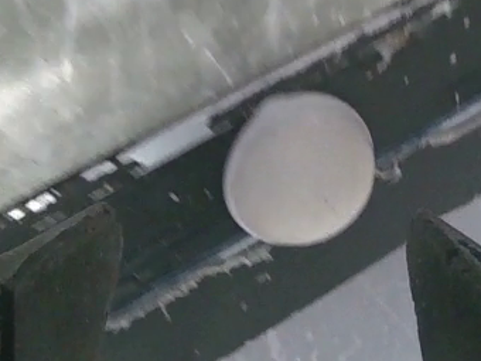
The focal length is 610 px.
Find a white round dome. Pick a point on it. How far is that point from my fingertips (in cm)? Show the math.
Where the fingertips would meet: at (262, 213), depth ≈ 14.9 cm
White round dome: at (299, 179), depth ≈ 24.2 cm
Ahead = object depth - fingertip depth = 24.2 - 14.9 = 9.3 cm
Right of the fingertips ≈ 1.1 cm
Down from the fingertips ≈ -0.3 cm
Straight-line distance = √(ahead² + right² + down²) = √(9.3² + 1.1² + (-0.3)²) = 9.4 cm
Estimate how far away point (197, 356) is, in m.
0.269
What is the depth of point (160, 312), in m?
0.248
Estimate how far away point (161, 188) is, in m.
0.228
